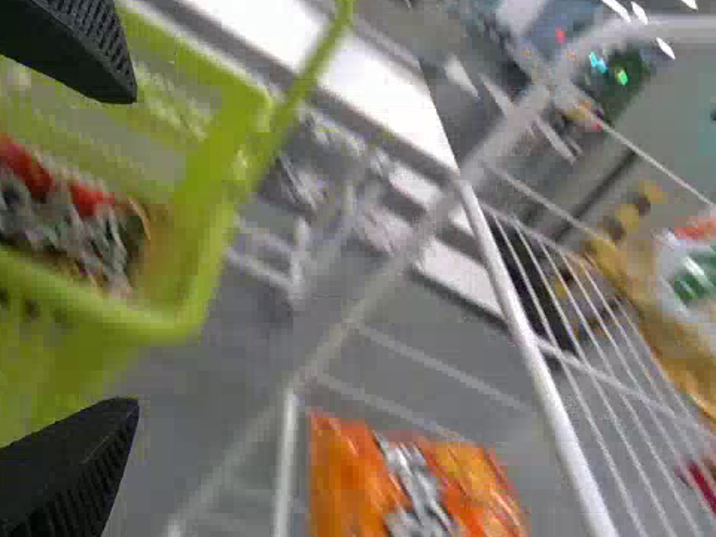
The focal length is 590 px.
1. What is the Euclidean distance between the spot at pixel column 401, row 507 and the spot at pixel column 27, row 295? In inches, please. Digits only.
13.6
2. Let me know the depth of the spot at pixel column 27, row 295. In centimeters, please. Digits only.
23.9
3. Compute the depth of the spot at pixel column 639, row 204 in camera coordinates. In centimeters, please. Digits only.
278.8
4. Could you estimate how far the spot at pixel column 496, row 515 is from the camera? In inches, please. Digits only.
20.4
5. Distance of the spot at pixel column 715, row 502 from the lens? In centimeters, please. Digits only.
33.3
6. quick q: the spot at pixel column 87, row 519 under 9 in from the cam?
Yes
